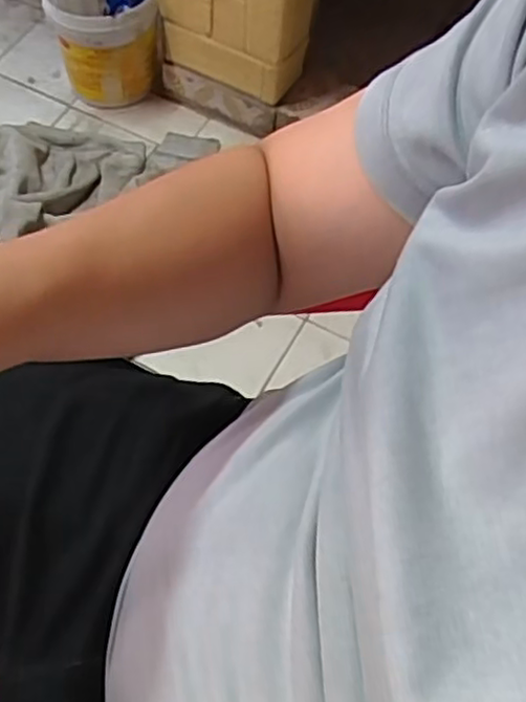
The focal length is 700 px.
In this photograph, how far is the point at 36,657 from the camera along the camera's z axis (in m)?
0.367

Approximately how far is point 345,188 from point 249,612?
183 mm

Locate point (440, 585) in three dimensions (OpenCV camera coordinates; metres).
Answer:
(0.046, 0.063, 0.194)

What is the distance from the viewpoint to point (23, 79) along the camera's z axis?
1.249m

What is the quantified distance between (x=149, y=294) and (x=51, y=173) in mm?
943

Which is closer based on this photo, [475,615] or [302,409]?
[475,615]

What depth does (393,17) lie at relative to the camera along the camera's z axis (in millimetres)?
1605

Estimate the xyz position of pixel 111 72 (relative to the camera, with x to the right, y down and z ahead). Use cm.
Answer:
(-26.4, -47.8, 119.8)

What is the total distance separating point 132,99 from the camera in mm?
1291

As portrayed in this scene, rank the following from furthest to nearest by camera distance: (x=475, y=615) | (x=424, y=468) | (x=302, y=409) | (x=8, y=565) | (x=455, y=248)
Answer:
(x=8, y=565)
(x=302, y=409)
(x=455, y=248)
(x=424, y=468)
(x=475, y=615)

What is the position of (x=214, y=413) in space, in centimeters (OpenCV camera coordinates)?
(-3.2, 4.0, 44.4)

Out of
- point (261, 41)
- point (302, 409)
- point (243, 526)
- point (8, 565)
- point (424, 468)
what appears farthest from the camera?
point (261, 41)

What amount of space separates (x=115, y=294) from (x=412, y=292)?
0.392 feet

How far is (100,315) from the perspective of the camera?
0.932 ft

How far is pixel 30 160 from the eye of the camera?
3.667 feet

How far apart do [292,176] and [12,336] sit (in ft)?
0.540

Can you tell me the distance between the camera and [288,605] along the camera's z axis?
0.876 ft

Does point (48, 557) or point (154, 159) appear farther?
point (154, 159)

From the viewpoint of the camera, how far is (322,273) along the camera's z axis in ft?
1.158

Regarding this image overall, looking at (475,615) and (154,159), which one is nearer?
(475,615)

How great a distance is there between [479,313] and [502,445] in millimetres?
40

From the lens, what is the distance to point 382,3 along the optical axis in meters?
1.559

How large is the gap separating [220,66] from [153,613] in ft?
3.413
